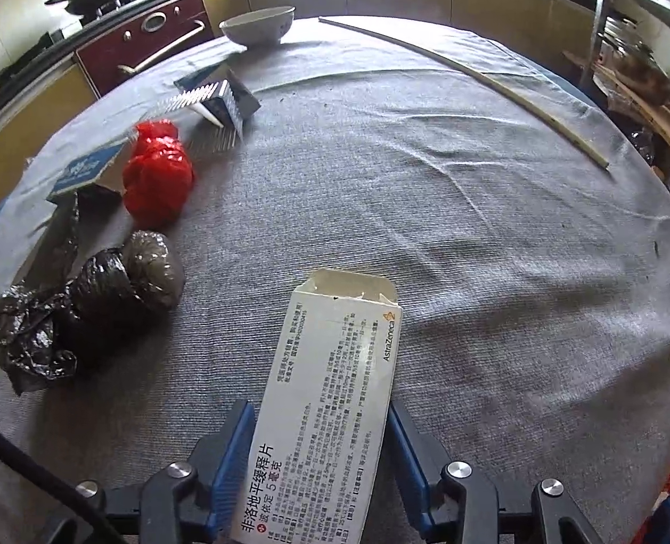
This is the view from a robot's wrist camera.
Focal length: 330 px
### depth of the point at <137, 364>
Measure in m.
About 0.145 meters.

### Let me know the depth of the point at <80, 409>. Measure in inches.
The camera is 5.2 inches from the point at <80, 409>.

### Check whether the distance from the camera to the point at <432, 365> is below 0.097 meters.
No

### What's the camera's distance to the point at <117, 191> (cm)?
I'd estimate 21.8 centimeters.

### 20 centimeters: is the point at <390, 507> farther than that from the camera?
No

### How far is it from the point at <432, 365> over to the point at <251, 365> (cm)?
I'd say 8.1 centimeters.

